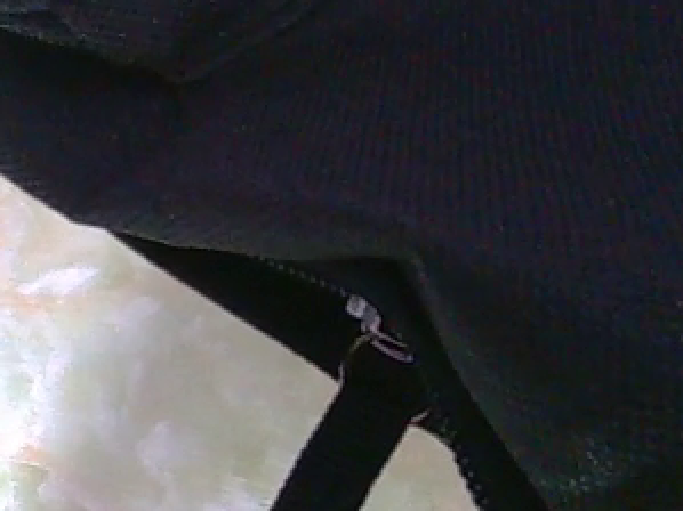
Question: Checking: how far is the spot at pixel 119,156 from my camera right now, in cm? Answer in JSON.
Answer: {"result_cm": 10.8}

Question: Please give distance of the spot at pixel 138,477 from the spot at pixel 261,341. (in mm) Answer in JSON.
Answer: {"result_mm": 59}

